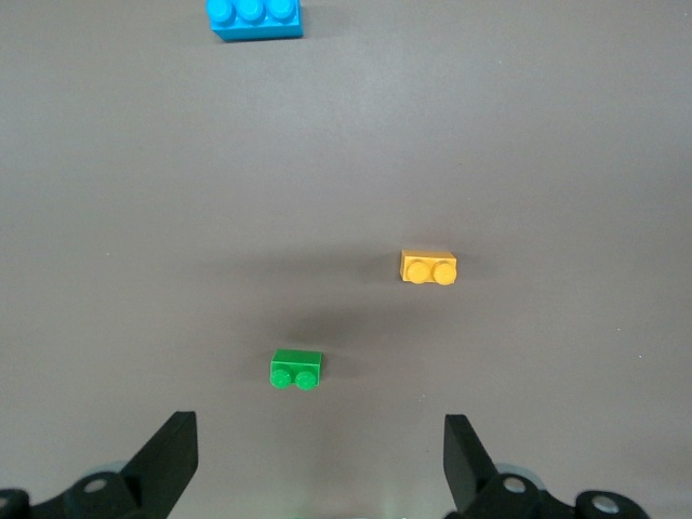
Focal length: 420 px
viewer distance to the surface at (x=615, y=225) (centimeters): 52.4
the surface at (x=400, y=58) distance to camera (centimeters): 47.8
less depth (the surface at (x=28, y=394) vs the surface at (x=31, y=39)): surface at (x=31, y=39)
straight-line distance the surface at (x=35, y=255) to the surface at (x=28, y=394) (centimeters): 20.3
the surface at (x=35, y=255) depth from viewpoint (centimeters): 53.3
depth of the surface at (x=366, y=363) (centimeters): 57.0
